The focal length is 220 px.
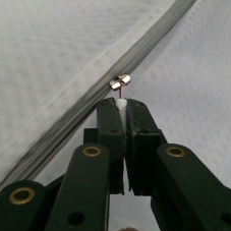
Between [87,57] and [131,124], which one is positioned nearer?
[131,124]

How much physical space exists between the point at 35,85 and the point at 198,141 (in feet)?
0.407

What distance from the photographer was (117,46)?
11.6 centimetres

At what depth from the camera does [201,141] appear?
16.9 cm

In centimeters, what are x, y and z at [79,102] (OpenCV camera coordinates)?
(-1.6, -0.6, 10.0)

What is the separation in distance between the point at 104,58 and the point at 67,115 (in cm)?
3.4

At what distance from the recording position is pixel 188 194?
0.056m

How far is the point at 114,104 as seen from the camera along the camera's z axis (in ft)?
0.338

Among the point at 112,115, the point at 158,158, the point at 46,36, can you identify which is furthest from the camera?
the point at 46,36

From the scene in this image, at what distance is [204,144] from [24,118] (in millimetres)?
131

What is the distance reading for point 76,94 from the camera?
0.328 feet

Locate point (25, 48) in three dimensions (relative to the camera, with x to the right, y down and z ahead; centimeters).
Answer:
(-5.4, -4.0, 12.6)

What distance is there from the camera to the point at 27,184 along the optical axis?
0.060 metres

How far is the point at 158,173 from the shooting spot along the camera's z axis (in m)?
0.071

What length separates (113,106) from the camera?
0.101m

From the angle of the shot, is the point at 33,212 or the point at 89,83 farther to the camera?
the point at 89,83

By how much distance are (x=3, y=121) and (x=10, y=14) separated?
0.354 feet

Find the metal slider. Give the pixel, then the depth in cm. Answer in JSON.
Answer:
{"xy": [119, 81], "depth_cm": 11.3}
